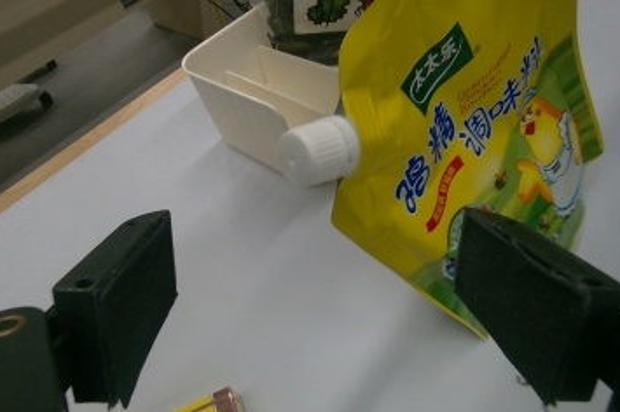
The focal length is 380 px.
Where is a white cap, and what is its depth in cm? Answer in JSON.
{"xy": [318, 145], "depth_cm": 11.9}
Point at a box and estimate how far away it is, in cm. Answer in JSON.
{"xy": [266, 91], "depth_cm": 32.3}
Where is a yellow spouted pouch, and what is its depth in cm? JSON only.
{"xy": [467, 103], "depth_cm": 16.8}
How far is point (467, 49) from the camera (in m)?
0.157
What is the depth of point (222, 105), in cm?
31.1
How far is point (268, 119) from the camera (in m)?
0.279
